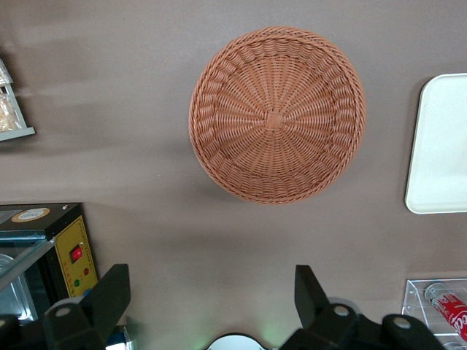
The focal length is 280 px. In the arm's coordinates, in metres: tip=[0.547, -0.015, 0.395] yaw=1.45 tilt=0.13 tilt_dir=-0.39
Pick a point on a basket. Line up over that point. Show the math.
Basket: pixel (278, 105)
Where the gripper would land: (234, 147)
Gap right in the picture ≈ 0.078 m
Gap up in the picture ≈ 0.078 m
Picture right, in the arm's axes = (cos(yaw), sin(yaw)) = (cos(1.45), sin(1.45)) = (0.121, 0.993)
Picture up, in the arm's axes = (-sin(yaw), cos(yaw)) = (-0.993, 0.121)
Move = gap right * picture right + gap up * picture up = 0.078 * (0.121, 0.993) + 0.078 * (-0.993, 0.121) = (-0.068, 0.087) m
New position = tip + move = (0.547, -0.015) + (-0.068, 0.087) = (0.479, 0.072) m
Distance to move = sqrt((-0.068)^2 + 0.087^2) = 0.110 m
Already lined up (within 0.02 m)? 0.110 >= 0.02, so no
